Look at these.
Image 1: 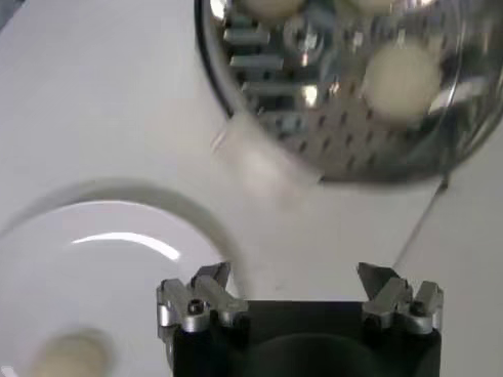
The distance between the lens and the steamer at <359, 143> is 33.9 cm.
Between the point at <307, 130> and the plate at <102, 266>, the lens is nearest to the point at <307, 130>.
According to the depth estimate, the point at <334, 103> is 33.0 cm from the camera.
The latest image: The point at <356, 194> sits 50.5 cm from the camera.
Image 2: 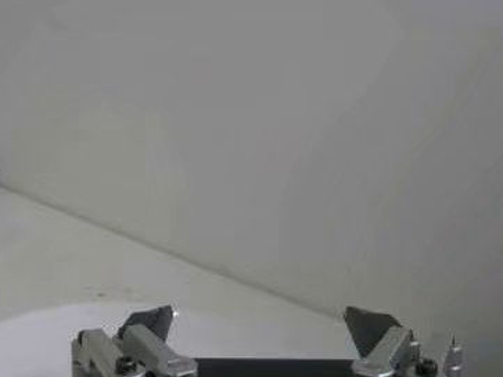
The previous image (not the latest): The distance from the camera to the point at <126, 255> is 43.0 cm.
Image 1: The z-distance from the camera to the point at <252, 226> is 47.2 cm.
